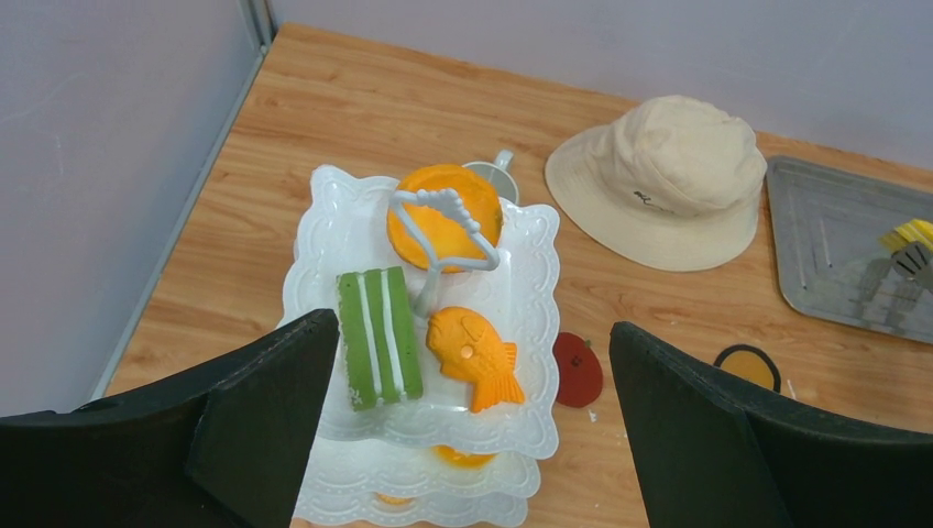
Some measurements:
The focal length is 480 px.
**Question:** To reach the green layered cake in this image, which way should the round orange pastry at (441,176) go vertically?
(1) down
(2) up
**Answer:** 1

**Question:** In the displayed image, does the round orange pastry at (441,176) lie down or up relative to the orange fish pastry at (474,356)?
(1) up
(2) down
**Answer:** 1

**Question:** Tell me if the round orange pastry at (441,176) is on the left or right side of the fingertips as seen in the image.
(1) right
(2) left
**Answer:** 2

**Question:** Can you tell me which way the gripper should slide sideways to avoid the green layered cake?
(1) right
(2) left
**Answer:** 1

